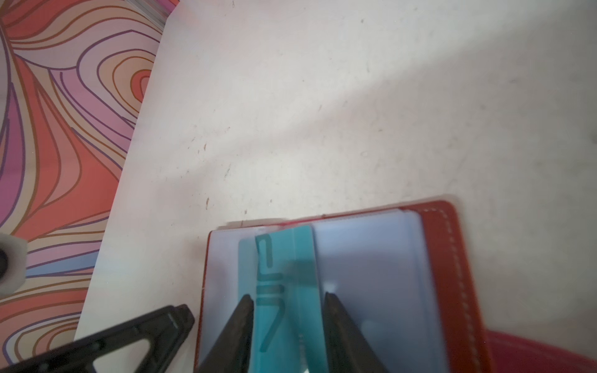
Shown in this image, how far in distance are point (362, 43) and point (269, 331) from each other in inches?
6.47

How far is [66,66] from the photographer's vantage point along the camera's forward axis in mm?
411

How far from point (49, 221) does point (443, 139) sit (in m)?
0.57

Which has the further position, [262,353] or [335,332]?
[262,353]

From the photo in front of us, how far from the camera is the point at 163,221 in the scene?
243 mm

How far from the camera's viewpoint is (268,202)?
0.15 metres

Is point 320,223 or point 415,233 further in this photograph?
point 320,223

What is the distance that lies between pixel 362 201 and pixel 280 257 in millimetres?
51

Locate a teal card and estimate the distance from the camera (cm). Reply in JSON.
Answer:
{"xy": [284, 259], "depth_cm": 11.1}

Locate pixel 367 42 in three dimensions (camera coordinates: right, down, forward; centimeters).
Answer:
(5.0, -8.3, 12.9)

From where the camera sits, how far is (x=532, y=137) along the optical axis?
0.243 feet

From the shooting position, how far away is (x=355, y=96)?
0.407ft

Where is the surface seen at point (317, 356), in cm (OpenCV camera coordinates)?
(1.4, 6.9, 9.1)

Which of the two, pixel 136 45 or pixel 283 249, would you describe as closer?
pixel 283 249

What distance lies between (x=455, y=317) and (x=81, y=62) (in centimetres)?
65.9

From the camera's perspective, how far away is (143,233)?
27.1 centimetres

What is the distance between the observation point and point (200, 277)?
173 mm

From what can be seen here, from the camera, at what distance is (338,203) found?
0.373 ft
